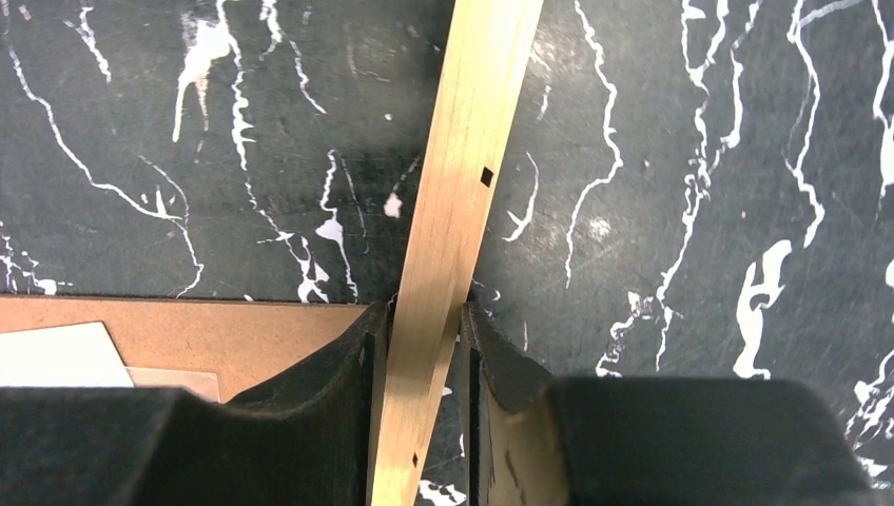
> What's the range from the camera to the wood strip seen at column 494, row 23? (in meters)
0.106m, roughly.
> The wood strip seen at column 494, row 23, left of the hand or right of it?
Easy: right.
